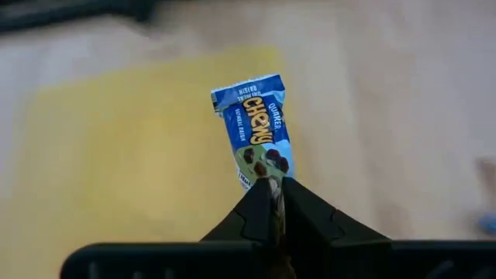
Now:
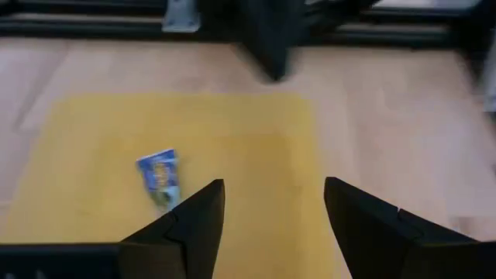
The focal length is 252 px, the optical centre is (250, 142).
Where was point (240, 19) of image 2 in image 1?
moved
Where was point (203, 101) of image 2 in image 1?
[177, 66]
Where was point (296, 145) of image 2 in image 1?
hidden
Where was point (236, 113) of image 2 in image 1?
[210, 72]
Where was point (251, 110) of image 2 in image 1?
[225, 66]
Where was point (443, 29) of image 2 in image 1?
out of view
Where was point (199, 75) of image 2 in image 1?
[172, 38]
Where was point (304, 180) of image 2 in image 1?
hidden
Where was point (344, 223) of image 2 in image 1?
on the gripper
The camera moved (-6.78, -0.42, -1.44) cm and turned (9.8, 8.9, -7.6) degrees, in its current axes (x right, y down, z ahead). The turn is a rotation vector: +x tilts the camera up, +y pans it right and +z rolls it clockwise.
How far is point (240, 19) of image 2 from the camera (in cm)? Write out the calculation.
Match in image 1: it moved, so can't triangulate
Depth: about 14.4 cm
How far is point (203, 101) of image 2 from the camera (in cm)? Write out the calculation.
Match in image 1: (177, 66)
Lens distortion: small
Without the rotation = (177, 66) rotated by (-9.8, -8.9, 7.6) degrees = (145, 97)
Shift in x = 145 - 203 = -58 px
Pixels from centre = 145 - 250 = -105 px
Depth = (focal length * move right - pixels from centre * move ahead) / shift = (252 * (-6.78) - (-105) * (-1.44)) / (-58) = (-1708.56 - 151.2) / (-58) = -1859.76 / (-58) = 32.1 cm
